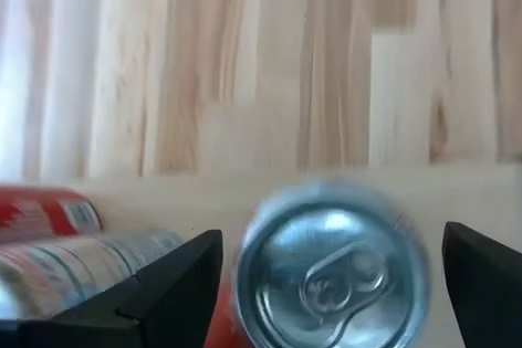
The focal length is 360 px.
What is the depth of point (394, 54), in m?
0.270
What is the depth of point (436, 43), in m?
0.267
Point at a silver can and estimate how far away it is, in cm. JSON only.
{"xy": [332, 287], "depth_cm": 10.4}
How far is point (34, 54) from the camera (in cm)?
30.1
